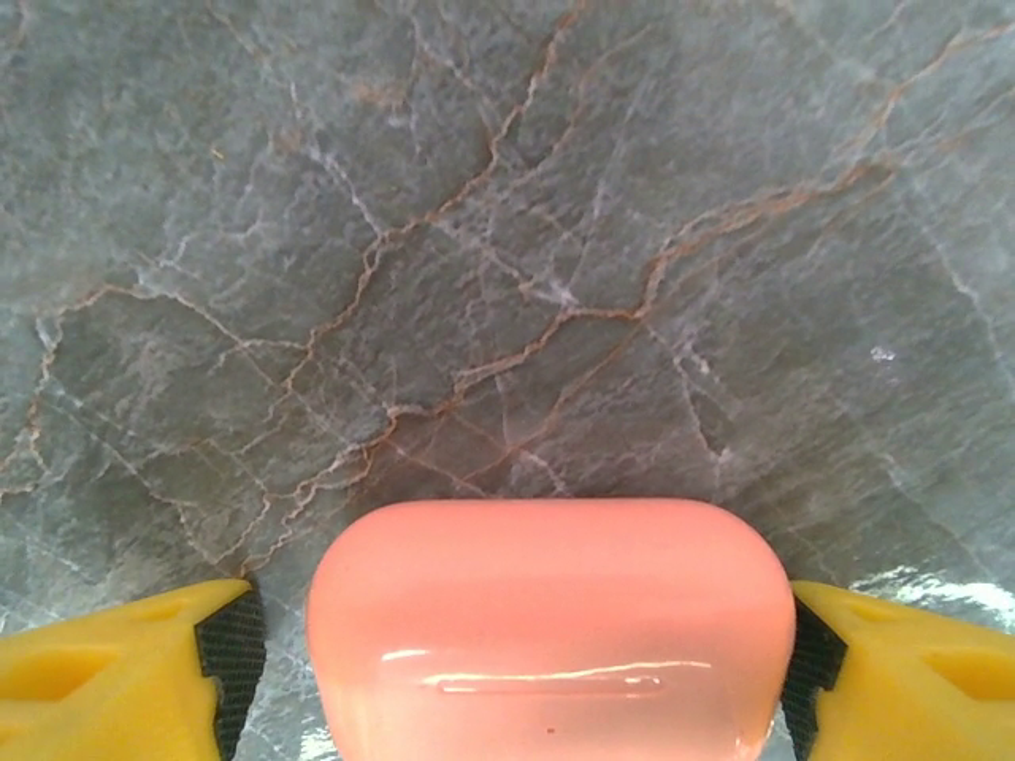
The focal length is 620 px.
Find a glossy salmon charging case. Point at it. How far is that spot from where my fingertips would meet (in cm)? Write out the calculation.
Where the fingertips would meet: at (516, 608), depth ≈ 9.3 cm
Glossy salmon charging case: at (498, 630), depth ≈ 6.8 cm
Forward = object depth − fingertip depth = 6.8 − 9.3 = -2.5 cm
Right of the fingertips ≈ -0.2 cm
Down from the fingertips ≈ -0.7 cm
Straight-line distance = √(forward² + right² + down²) = √((-2.5)² + (-0.2)² + (-0.7)²) = 2.6 cm
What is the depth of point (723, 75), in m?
0.06
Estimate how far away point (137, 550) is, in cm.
8.9
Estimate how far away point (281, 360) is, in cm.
7.7
